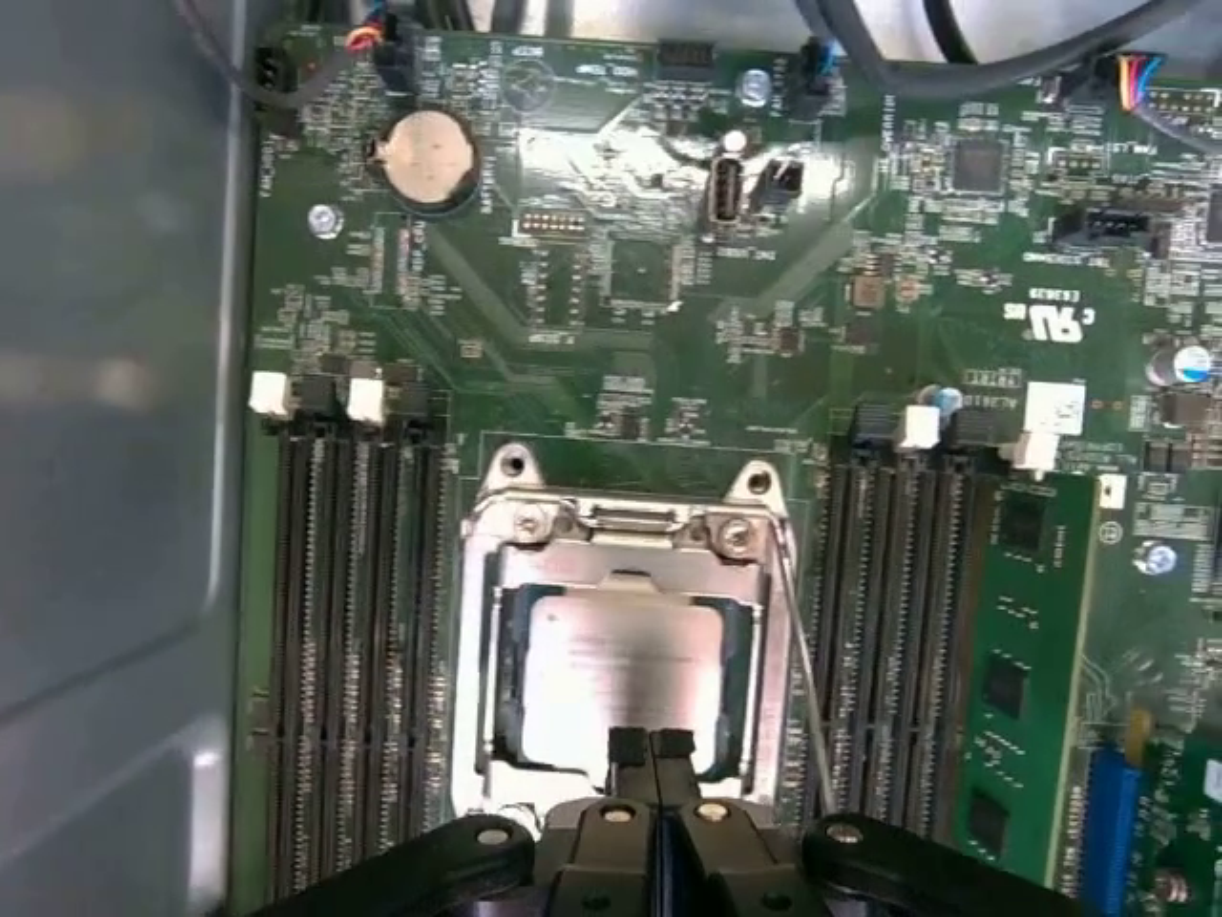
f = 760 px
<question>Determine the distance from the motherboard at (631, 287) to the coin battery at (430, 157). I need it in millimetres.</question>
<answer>~52 mm</answer>
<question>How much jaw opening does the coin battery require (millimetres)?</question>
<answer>~21 mm</answer>
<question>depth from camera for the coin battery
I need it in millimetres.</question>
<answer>~164 mm</answer>
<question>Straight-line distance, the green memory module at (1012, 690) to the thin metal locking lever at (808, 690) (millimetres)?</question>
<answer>~42 mm</answer>
